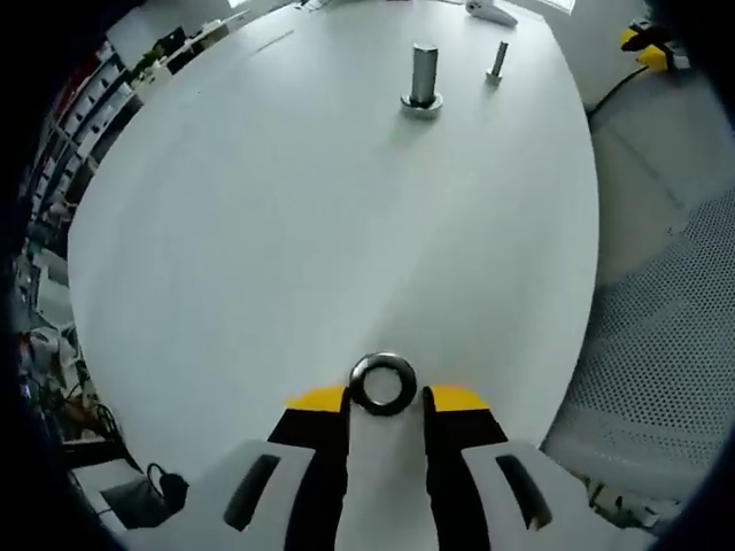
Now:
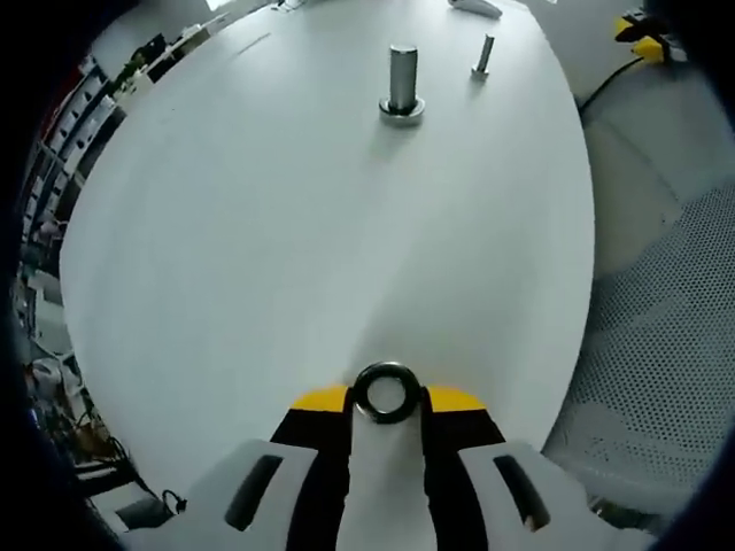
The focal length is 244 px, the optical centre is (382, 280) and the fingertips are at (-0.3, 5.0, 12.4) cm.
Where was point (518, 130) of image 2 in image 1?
[529, 130]
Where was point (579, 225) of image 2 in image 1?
[584, 225]
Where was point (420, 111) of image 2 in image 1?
[439, 106]
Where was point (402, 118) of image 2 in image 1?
[422, 111]
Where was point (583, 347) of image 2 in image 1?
[583, 352]
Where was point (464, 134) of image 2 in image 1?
[478, 131]
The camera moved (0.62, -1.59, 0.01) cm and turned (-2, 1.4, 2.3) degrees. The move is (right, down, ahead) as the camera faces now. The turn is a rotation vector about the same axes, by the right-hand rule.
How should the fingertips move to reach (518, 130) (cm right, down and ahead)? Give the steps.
Same point in image 1: (529, 130)
Lens distortion: too large to triangulate
Depth ≈ 16.5 cm
Right of the camera ≈ 12.4 cm
Down from the camera ≈ -13.7 cm
Offset = (right, down, depth) - fingertips = (12.4, -13.7, 16.5) - (-0.3, 5.0, 12.4) = (12.7, -18.7, 4.1) cm
Between the fingers? no
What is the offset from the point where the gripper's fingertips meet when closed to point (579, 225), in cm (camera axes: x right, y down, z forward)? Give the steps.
Same point in image 1: (584, 225)
Lens distortion: too large to triangulate
Depth ≈ 14.6 cm
Right of the camera ≈ 16.0 cm
Down from the camera ≈ -4.4 cm
Offset = (right, down, depth) - fingertips = (16.0, -4.4, 14.6) - (-0.3, 5.0, 12.4) = (16.3, -9.4, 2.2) cm
Between the fingers? no
